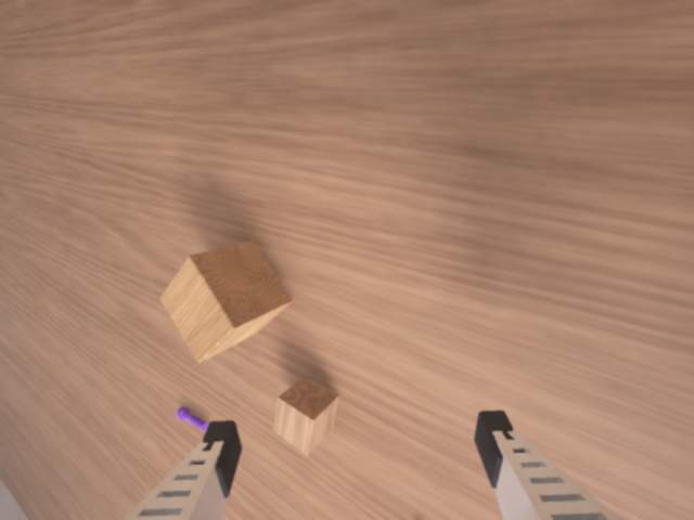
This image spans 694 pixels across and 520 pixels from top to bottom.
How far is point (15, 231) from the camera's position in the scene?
426 mm

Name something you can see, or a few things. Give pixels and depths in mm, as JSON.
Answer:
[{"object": "bolt", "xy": [191, 417], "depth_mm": 284}, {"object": "block", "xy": [306, 414], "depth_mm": 182}]

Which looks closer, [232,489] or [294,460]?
[294,460]

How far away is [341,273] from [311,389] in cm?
7.2

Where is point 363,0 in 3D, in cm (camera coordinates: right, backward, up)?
(0.7, -14.4, 10.8)

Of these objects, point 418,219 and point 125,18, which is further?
point 125,18

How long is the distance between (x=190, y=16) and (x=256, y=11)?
52 millimetres

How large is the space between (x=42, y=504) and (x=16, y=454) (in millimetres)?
116

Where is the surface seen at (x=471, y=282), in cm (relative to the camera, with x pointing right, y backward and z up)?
(5.2, -14.6, -0.9)

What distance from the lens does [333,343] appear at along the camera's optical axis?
19.3 centimetres

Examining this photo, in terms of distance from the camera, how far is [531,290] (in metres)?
0.134

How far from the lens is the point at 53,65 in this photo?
0.290m

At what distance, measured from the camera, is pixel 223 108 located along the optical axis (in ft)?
0.652

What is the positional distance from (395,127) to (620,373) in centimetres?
12.7

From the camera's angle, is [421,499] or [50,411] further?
[50,411]

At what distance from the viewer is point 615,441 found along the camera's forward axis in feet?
0.427

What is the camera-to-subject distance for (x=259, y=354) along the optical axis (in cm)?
23.0

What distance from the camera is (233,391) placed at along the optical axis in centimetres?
25.4
